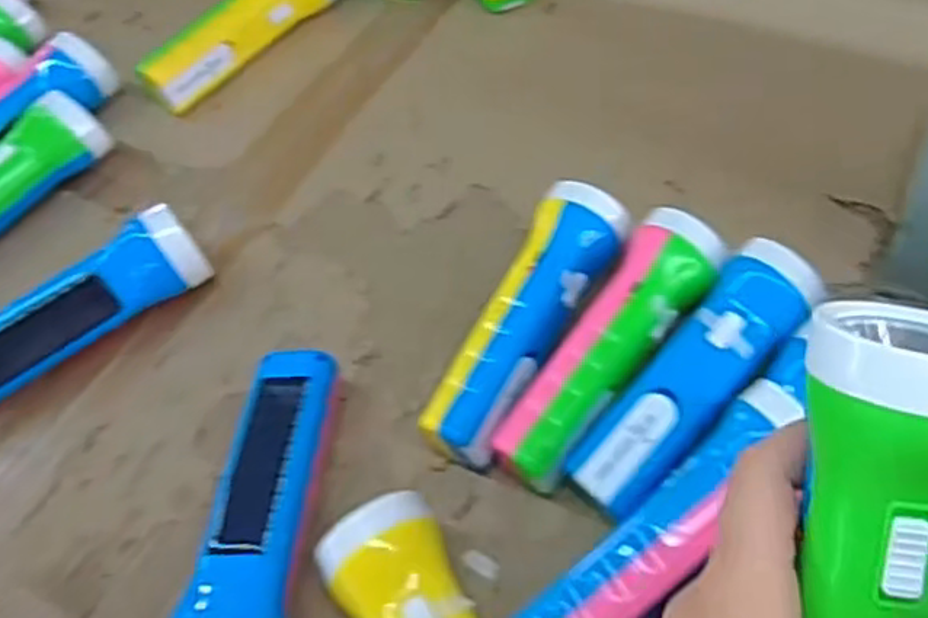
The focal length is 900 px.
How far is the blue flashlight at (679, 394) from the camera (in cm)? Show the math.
Edge pixels: (797, 253), (587, 498)
Physical size: about 17.0 cm
Size in pixels = sqrt((797 - 587)^2 + (498 - 253)^2) = 323 px
Distance = focal length * physical size / size in pixels = 900 * 17.0 / 323 = 47.4 cm
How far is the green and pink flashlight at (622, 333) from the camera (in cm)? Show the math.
Edge pixels: (701, 221), (512, 471)
Physical size: about 17.0 cm
Size in pixels = sqrt((701 - 512)^2 + (471 - 221)^2) = 313 px
Distance = focal length * physical size / size in pixels = 900 * 17.0 / 313 = 48.9 cm
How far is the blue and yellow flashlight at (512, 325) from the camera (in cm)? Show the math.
Edge pixels: (603, 191), (442, 450)
Physical size: about 17.0 cm
Size in pixels = sqrt((603 - 442)^2 + (450 - 191)^2) = 305 px
Distance = focal length * physical size / size in pixels = 900 * 17.0 / 305 = 50.2 cm
